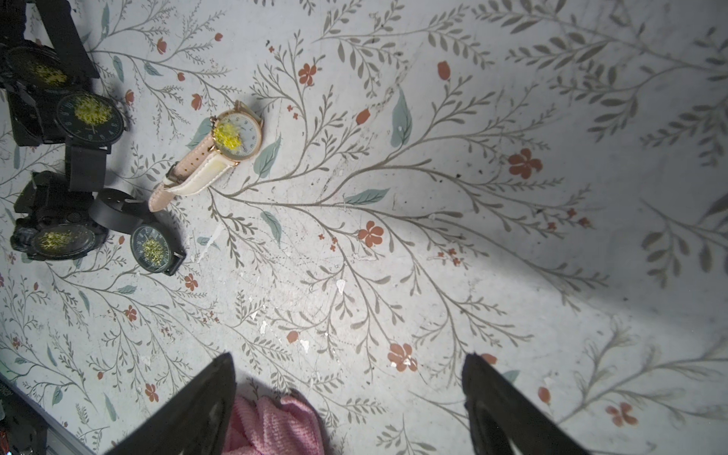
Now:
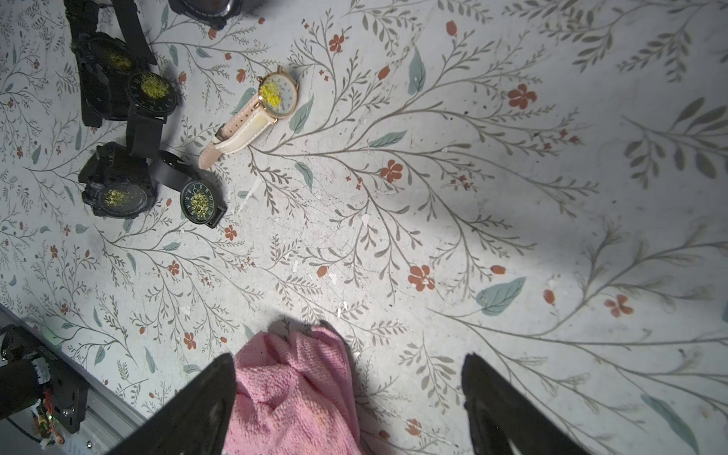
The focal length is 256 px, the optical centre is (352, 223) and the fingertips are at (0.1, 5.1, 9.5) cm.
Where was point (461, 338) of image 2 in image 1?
[444, 427]
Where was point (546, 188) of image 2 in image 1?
[547, 274]
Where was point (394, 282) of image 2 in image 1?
[372, 358]
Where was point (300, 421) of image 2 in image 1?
out of view
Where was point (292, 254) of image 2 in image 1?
[260, 315]
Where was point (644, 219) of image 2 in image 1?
[658, 322]
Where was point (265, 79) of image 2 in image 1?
[220, 119]
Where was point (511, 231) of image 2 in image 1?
[505, 318]
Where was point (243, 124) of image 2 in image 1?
[197, 168]
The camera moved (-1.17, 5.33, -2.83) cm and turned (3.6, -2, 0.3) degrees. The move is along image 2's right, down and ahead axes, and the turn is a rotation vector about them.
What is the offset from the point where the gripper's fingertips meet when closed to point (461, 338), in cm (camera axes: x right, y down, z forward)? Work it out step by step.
Match in image 1: (444, 427)
Lens distortion: small
With the camera's turn undone = (444, 427) rotated by (-3.6, 2, -0.3) degrees = (461, 457)
Disparity in y = 457 - 338 = 119 px
Pixels from centre = 457 - 223 = 234 px
Depth = (focal length × move down - pixels from centre × move ahead) / disparity = (256 × 5.33 - 234 × (-2.83)) / 119 = (1364.48 - (-662.22)) / 119 = 2026.7 / 119 = 17.0 cm
Right of the camera ≈ 7.3 cm
Down from the camera ≈ 7.2 cm
Offset = (right, down, depth) - fingertips = (7.3, 7.2, 17.0) - (0.1, 5.1, 9.5) = (7.2, 2.1, 7.5) cm
Between the fingers? no
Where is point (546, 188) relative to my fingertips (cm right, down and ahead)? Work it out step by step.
Match in image 1: (547, 274)
Lens distortion: small
With the camera's turn undone = (547, 274) rotated by (-3.6, 2, -0.3) degrees = (565, 292)
Disparity in y = 292 - 188 = 104 px
Pixels from centre = 292 - 223 = 69 px
Depth = (focal length × move down - pixels from centre × move ahead) / disparity = (256 × 5.33 - 69 × (-2.83)) / 104 = (1364.48 - (-195.27)) / 104 = 1559.75 / 104 = 15.0 cm
Right of the camera ≈ 11.4 cm
Down from the camera ≈ -1.9 cm
Offset = (right, down, depth) - fingertips = (11.4, -1.9, 15.0) - (0.1, 5.1, 9.5) = (11.3, -7.0, 5.5) cm
Between the fingers? no
